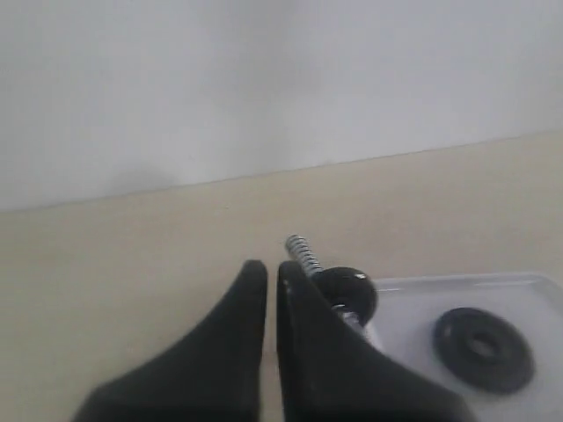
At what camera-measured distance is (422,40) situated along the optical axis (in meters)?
0.633

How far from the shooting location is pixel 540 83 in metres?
0.757

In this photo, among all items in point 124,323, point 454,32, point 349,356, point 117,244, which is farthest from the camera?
point 454,32

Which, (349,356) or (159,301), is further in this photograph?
(159,301)

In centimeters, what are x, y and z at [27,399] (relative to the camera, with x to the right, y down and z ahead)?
(-22.5, 18.6, 38.9)

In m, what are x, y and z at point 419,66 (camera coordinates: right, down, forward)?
(0.211, -0.189, 0.659)

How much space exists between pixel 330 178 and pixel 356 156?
74 millimetres

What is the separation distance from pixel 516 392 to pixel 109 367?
0.384 metres

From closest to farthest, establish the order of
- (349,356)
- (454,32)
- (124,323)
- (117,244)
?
(349,356) → (124,323) → (117,244) → (454,32)

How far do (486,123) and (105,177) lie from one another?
2.108 ft

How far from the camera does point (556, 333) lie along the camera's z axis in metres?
0.464

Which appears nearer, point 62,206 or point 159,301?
point 159,301

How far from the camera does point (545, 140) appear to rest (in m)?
0.827

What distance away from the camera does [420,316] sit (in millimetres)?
476

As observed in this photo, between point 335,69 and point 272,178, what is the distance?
7.44 inches

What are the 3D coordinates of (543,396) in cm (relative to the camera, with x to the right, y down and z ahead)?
(24.6, 19.1, 40.7)

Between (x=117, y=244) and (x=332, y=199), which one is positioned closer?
(x=117, y=244)

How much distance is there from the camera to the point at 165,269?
20.38 inches

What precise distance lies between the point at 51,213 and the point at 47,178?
4.9 cm

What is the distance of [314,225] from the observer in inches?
23.35

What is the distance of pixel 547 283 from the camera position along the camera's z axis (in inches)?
20.59

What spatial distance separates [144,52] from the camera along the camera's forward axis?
52.3cm

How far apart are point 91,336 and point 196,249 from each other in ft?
0.506
